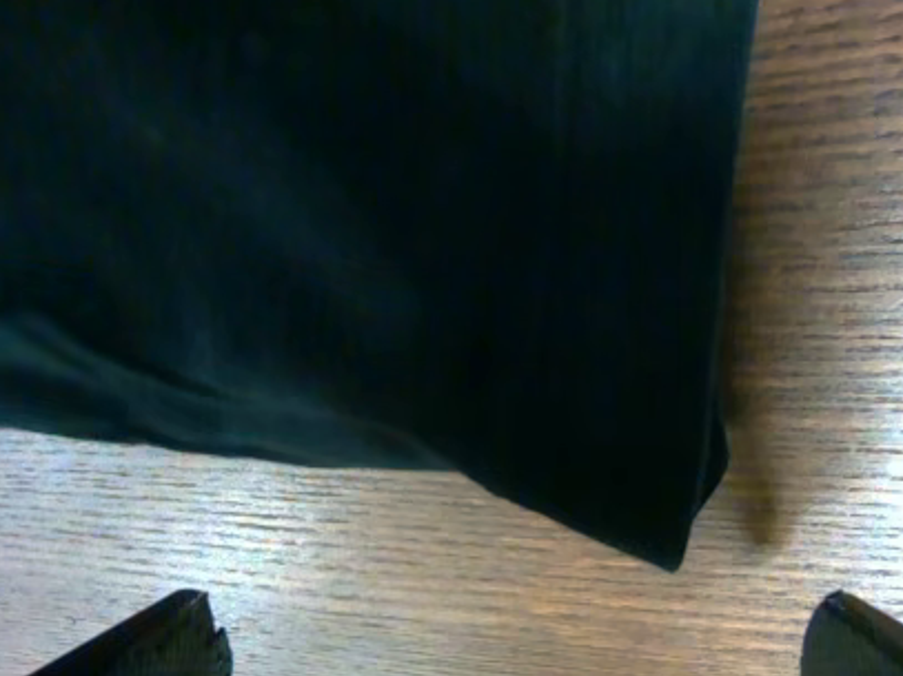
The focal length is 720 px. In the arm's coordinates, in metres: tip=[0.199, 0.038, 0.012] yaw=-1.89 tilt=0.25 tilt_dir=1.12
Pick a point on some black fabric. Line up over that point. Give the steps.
Black fabric: pixel (289, 216)
Where the gripper would land: (551, 524)
Gap right in the picture ≈ -0.036 m
Gap up in the picture ≈ 0.050 m
Picture right, in the arm's axes = (cos(yaw), sin(yaw)) = (cos(-1.89), sin(-1.89)) = (-0.314, -0.949)
Picture up, in the arm's axes = (-sin(yaw), cos(yaw)) = (0.949, -0.314)
Move = gap right × picture right + gap up × picture up = -0.036 × (-0.314, -0.949) + 0.050 × (0.949, -0.314) = (0.059, 0.018) m
New position = tip + move = (0.199, 0.038) + (0.059, 0.018) = (0.258, 0.056) m
Length of the move = √(0.059² + 0.018²) = 0.062 m
Lined up already (within 0.02 m)? 0.062 ≥ 0.02, so no
